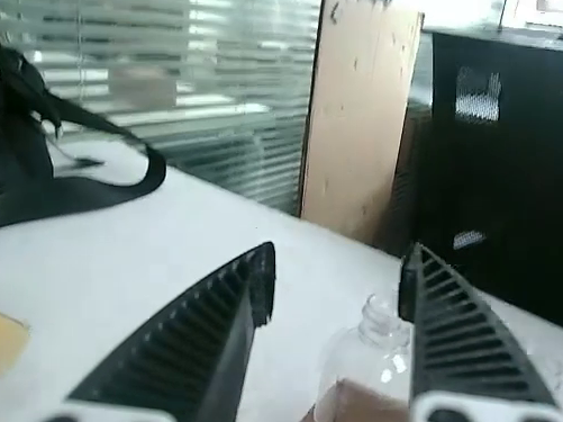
What's the camera depth reading for point (329,42)?
1) 1641 mm
2) 503 mm
3) 746 mm
4) 1106 mm

4

250 mm — is point (370,365) closer than that to the camera?
1) No
2) Yes

2

is point (207,46) closer than 500 mm to the camera
1) No
2) Yes

1

Which would the camera see as farther away: point (107,60) or point (447,364)?
1) point (447,364)
2) point (107,60)

2

Estimate depth: point (453,397).
1) 126 mm
2) 80 mm

2

How far from the camera would you say point (215,312) is?
1) 54 mm
2) 28 mm
3) 106 mm
4) 14 mm

3

How far apart are point (370,365) and point (453,397) in real space, point to point?
1) 117 mm
2) 69 mm
3) 41 mm

1

Distance, point (329,42) to point (215,312)?
1) 2134 mm
2) 1082 mm
3) 4211 mm
4) 8308 mm

2

